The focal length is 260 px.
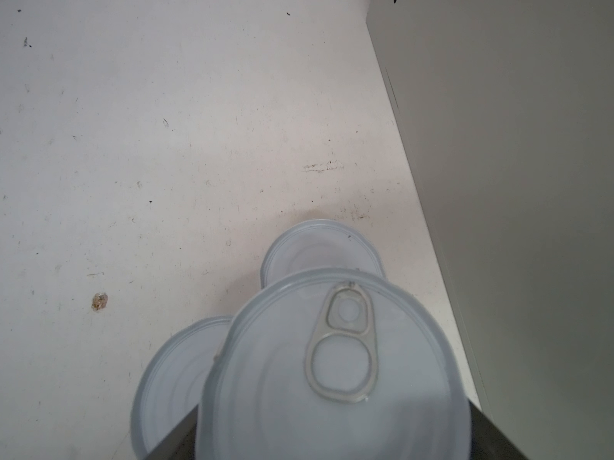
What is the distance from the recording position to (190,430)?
6.9 centimetres

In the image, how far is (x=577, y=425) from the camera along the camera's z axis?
4.31 inches

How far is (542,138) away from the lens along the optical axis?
0.126 metres

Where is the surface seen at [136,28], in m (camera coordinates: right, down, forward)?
(-0.189, -0.210, 0.324)

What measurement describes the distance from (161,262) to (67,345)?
73 mm

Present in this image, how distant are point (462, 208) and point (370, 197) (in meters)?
0.079

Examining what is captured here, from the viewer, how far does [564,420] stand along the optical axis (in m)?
0.115

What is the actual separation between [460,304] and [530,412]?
7.4 centimetres

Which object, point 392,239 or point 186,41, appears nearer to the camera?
point 392,239

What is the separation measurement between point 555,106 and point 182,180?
259 millimetres

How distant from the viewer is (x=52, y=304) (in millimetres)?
192

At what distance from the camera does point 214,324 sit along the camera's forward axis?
0.131m

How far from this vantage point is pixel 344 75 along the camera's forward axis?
1.015 feet

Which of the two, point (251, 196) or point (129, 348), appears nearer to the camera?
point (129, 348)

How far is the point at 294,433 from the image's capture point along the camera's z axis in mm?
62

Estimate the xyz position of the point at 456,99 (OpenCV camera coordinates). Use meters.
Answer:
(0.111, -0.089, 0.189)

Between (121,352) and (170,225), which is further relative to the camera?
(170,225)

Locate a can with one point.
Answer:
[329, 359]
